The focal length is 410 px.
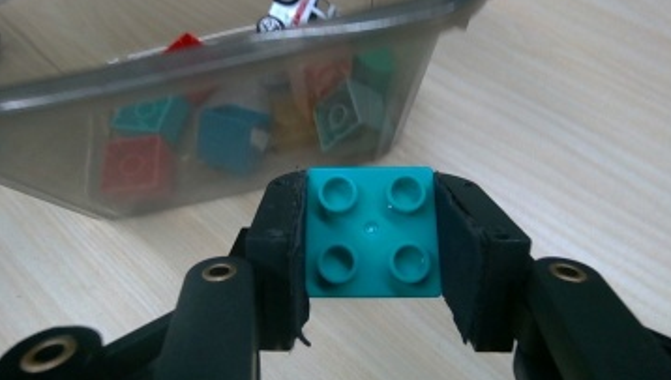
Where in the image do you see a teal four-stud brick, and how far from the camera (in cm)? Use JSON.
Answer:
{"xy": [370, 233], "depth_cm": 9.3}

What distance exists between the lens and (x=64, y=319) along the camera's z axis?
219 mm

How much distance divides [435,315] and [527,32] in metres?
0.205

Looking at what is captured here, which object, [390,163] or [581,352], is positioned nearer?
[581,352]

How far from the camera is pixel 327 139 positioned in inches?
7.86

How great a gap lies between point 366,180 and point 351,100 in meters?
0.081

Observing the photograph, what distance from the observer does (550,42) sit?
0.275m

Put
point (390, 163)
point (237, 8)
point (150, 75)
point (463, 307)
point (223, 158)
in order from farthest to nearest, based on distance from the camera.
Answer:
point (237, 8) > point (390, 163) > point (223, 158) > point (150, 75) > point (463, 307)

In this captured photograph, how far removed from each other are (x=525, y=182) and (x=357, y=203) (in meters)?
0.176

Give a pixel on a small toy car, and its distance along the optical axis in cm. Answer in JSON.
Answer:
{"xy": [297, 2], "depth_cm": 23.9}

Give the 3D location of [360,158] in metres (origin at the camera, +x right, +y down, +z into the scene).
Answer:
(0.014, -0.018, 0.232)

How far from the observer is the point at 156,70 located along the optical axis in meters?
0.117

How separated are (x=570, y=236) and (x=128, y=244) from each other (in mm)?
247

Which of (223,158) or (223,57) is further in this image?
(223,158)

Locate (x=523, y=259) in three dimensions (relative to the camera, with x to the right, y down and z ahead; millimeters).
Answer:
(32, 12, 70)

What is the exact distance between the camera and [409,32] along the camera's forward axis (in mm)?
123

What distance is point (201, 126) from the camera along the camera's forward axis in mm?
159

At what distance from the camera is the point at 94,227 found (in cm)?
23.9

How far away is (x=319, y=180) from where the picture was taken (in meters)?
0.095
